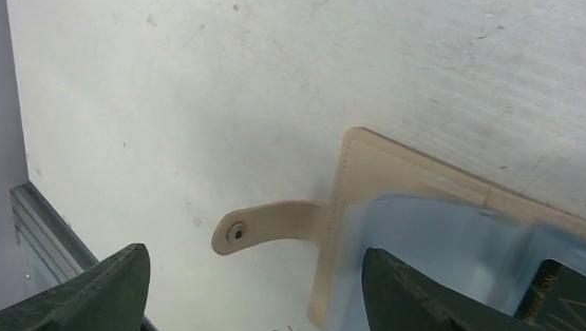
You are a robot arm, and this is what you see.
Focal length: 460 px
Work out how far the light blue credit card located at (432, 252) is from the camera's viewpoint.
=> Roughly 151 mm
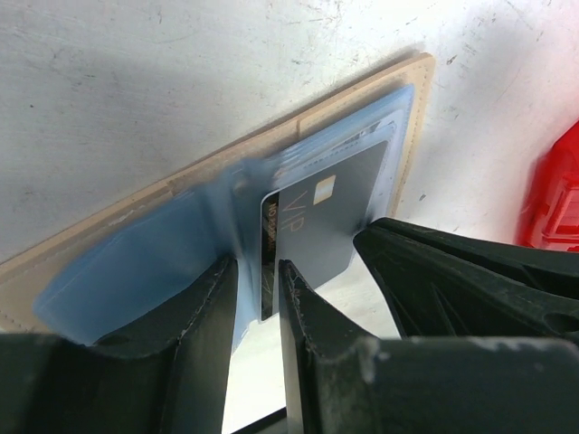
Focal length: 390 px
Work out how far the grey credit card marked VIP located at (331, 227) is from the camera's viewpoint.
=> Roughly 165 mm
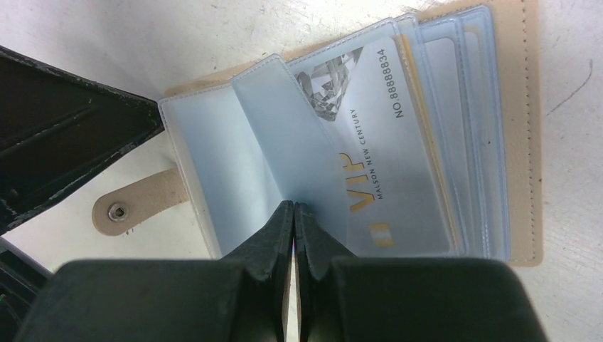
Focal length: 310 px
Work out how far the grey VIP credit card located at (387, 142) is from the camera's viewpoint.
=> Roughly 122 mm
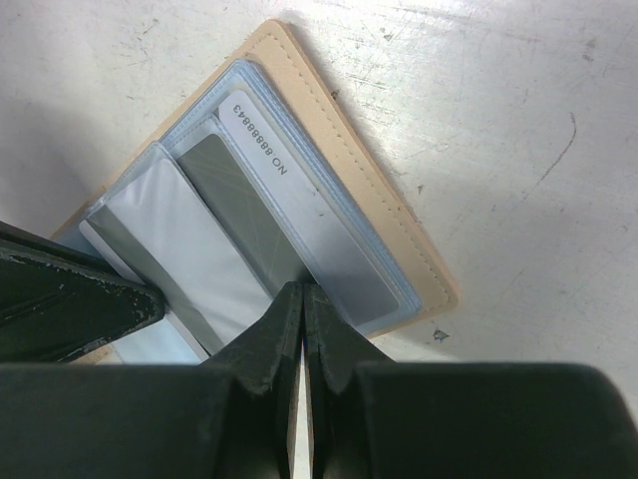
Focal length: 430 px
Work out how far the point at (206, 67) is from the camera's viewpoint.
=> Roughly 142 mm
